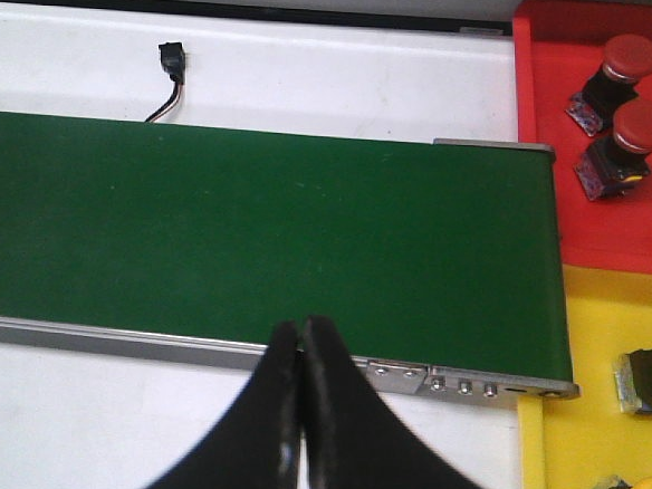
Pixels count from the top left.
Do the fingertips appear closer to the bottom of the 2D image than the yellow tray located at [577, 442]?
No.
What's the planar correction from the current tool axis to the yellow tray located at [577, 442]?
You'd move 16.6 cm right and 18.0 cm down.
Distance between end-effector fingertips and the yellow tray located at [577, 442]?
Close to 29.9 cm.
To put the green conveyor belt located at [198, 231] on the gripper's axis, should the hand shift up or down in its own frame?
The gripper should go down.
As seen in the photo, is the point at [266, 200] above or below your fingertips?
In the photo, the point at [266, 200] is above the fingertips.
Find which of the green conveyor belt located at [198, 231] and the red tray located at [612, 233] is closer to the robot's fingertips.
The green conveyor belt is nearest.
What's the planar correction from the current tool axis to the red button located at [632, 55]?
Go 22.6 cm right and 3.8 cm up.
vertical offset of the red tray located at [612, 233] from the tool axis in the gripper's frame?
Move 8.5 cm down.
